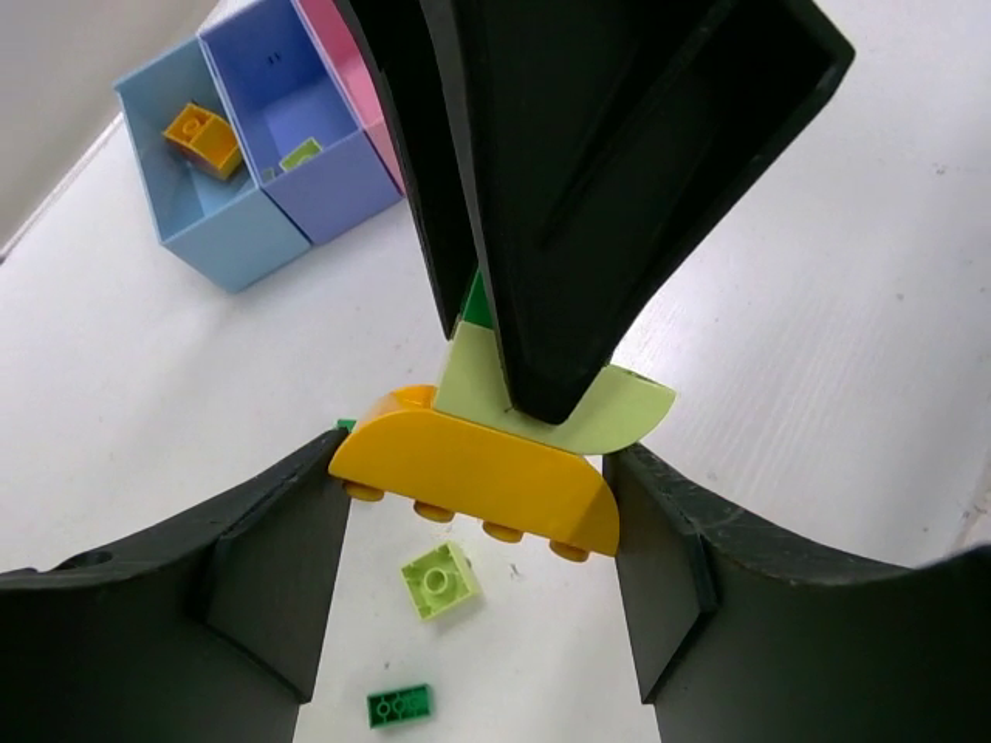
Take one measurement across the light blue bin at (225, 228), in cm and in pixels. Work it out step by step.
Real size ≈ 18.2 cm
Opposite edges: (139, 69), (256, 281)
Apparent size = sqrt((256 - 139)^2 + (281 - 69)^2) = 242 px
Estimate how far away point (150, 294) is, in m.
0.47
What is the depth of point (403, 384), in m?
0.39
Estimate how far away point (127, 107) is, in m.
0.44
